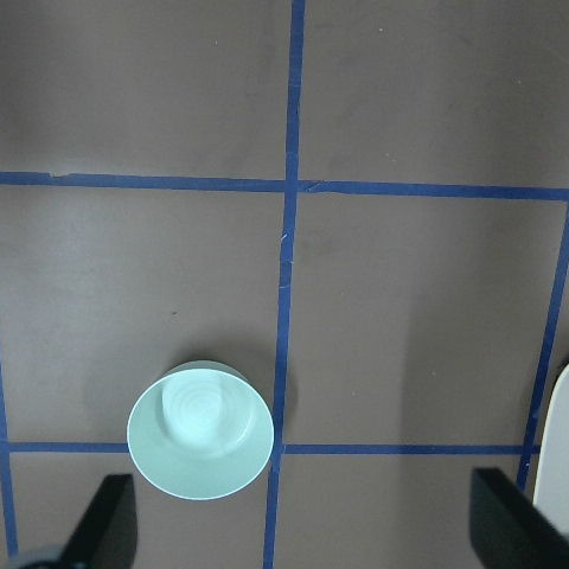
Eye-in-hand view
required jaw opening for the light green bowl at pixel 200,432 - 114 millimetres
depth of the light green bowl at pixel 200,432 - 496 millimetres
